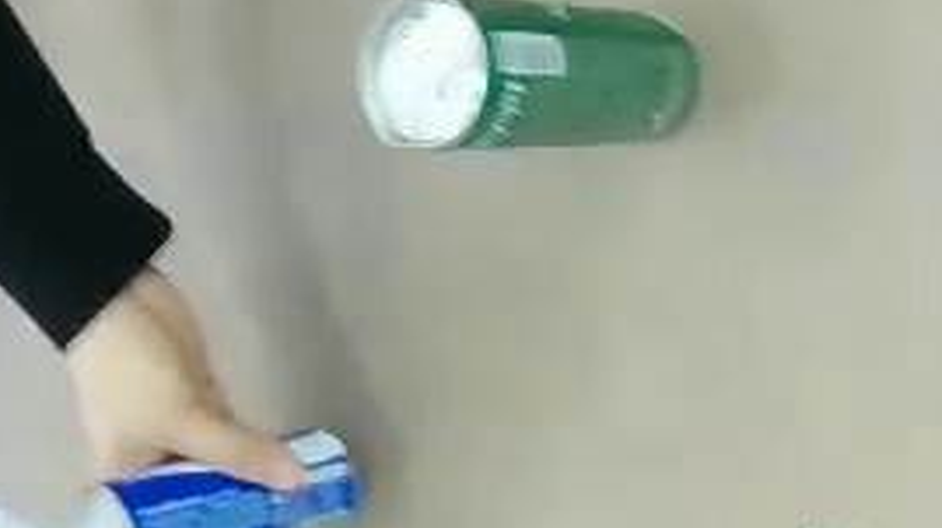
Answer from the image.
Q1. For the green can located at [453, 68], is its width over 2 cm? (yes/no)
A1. Yes.

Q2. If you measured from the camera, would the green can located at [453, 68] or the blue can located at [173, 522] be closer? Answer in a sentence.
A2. Of the blue can located at [173, 522] and the green can located at [453, 68], the one nearer the lens is the green can.

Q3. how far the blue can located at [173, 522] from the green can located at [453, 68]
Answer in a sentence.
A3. The 3D distance between the blue can located at [173, 522] and the green can located at [453, 68] comes to 28.1 cm.

